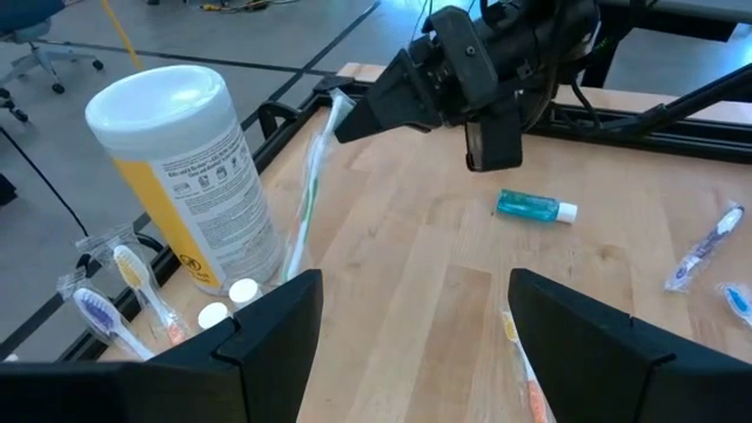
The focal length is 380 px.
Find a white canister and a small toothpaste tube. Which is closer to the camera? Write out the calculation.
White canister: at (160, 116), depth ≈ 27.3 cm
Small toothpaste tube: at (536, 207), depth ≈ 45.3 cm
Comparison: 27.3 < 45.3
Closer to the camera: white canister
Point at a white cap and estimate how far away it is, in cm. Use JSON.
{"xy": [243, 289], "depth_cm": 30.2}
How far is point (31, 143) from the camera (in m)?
2.258
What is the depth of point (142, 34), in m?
3.414
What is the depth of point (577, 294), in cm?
8.7
